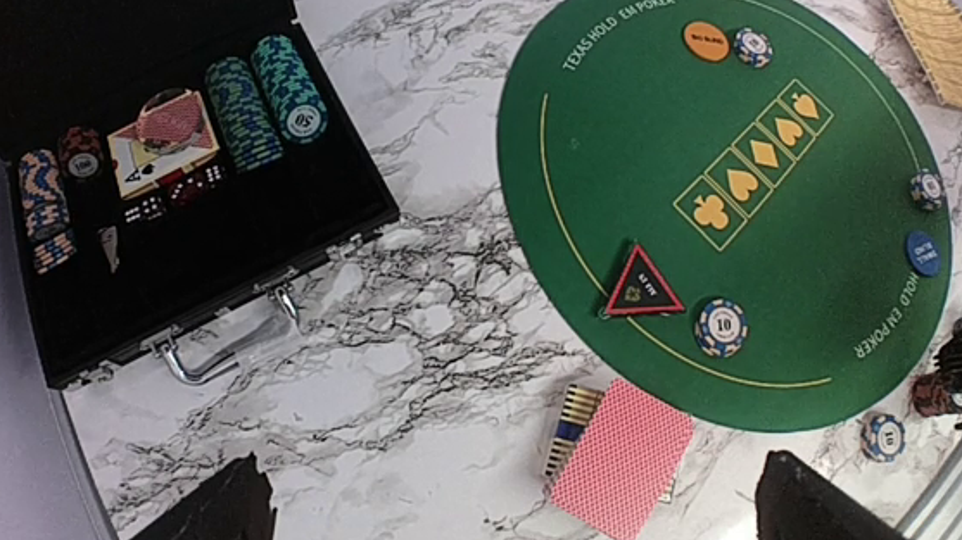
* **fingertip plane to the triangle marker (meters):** 0.286
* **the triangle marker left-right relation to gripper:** right
